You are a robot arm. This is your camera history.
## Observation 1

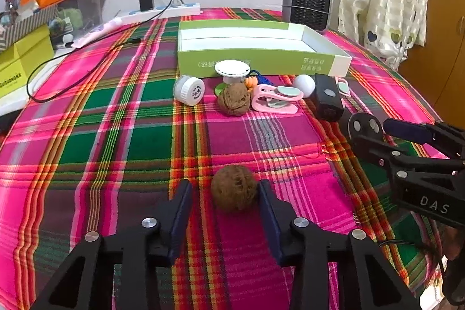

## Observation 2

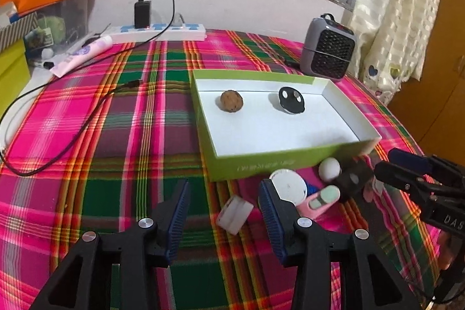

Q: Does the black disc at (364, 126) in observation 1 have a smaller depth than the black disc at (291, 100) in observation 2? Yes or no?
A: yes
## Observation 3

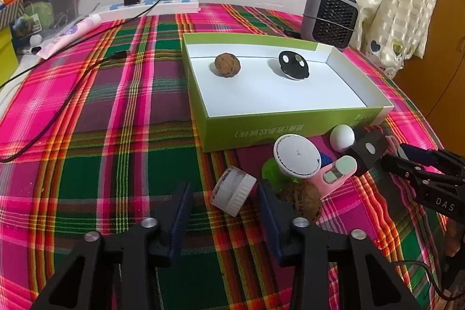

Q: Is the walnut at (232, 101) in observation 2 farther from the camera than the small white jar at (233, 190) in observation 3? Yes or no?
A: yes
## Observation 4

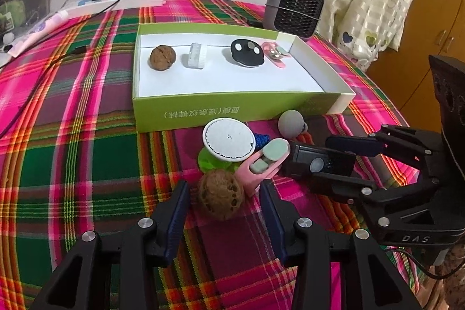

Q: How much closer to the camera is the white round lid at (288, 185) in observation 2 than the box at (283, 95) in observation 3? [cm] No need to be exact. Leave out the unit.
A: 6
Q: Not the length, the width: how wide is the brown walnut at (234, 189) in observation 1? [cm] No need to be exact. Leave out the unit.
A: 3
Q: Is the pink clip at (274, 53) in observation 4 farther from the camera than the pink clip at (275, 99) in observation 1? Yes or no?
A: yes
